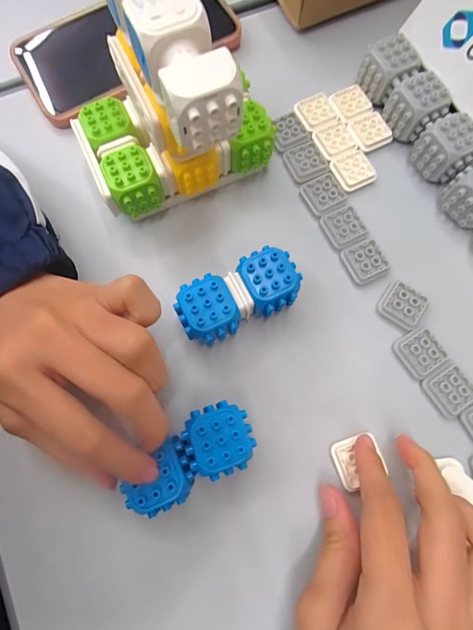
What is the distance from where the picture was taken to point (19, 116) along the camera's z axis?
10.76 inches

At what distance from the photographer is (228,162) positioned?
242 millimetres

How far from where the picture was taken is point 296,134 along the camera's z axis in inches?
10.49

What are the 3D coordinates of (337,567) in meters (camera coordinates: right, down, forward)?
(0.049, 0.124, 0.176)

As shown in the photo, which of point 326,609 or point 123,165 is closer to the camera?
point 326,609

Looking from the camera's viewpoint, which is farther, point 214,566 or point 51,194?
point 51,194

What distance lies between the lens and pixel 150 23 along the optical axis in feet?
0.473

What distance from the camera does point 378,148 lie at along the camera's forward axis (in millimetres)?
272

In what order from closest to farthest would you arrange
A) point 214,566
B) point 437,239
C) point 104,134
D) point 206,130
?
point 206,130 < point 214,566 < point 104,134 < point 437,239

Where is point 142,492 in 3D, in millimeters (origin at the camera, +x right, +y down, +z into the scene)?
(-47, 89, 181)

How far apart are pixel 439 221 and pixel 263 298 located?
0.152 m

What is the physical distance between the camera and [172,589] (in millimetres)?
201

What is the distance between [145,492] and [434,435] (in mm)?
173

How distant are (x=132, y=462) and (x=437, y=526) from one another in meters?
0.140

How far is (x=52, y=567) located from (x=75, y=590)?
18mm

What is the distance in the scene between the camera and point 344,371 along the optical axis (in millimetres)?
228

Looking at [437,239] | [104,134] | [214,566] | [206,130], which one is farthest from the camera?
[437,239]

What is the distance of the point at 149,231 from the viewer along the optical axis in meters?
0.255

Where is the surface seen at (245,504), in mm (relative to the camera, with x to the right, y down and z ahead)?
(6, 113, 215)

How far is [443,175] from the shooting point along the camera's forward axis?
25.2 centimetres

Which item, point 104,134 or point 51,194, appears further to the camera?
point 51,194
